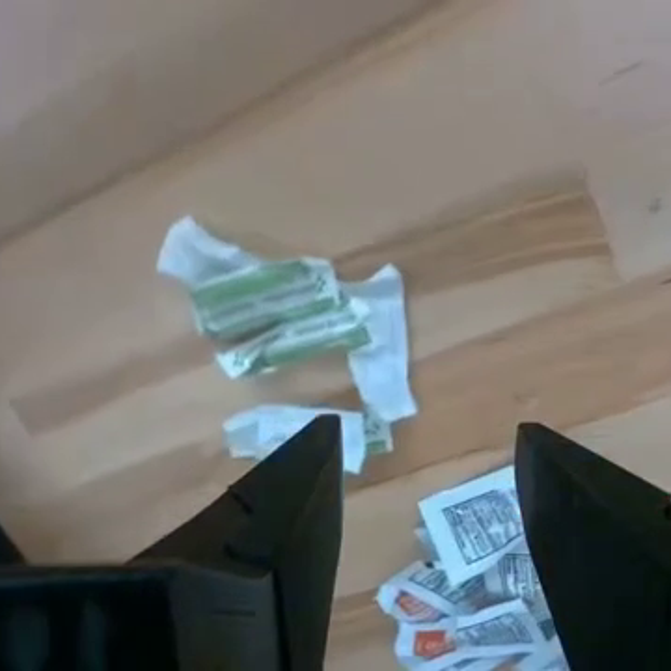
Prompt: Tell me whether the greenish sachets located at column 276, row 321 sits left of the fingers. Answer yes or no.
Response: yes

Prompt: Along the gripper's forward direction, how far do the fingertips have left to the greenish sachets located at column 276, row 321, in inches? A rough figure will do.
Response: 4

